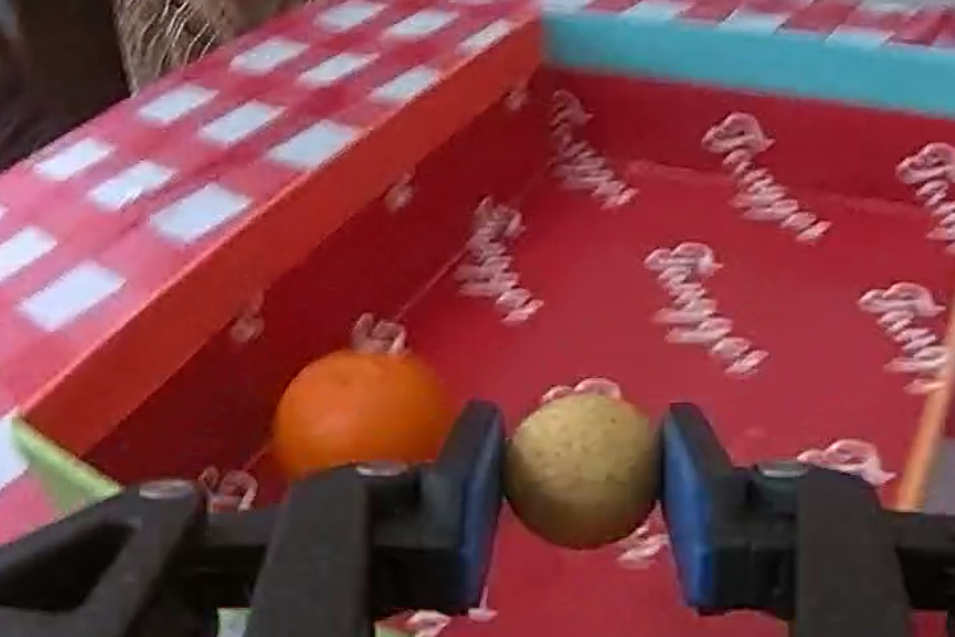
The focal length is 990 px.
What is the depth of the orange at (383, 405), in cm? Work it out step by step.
Real span ≈ 4.0 cm
Edge pixels: (273, 421), (447, 397)
Span in the image = √((447 − 273)² + (421 − 397)²) = 176 px
Distance from the camera = focal length × real span / span in the image = 990 × 4.0 / 176 = 22.5 cm
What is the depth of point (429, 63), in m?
0.476
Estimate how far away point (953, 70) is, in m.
0.288
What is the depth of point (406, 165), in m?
0.290
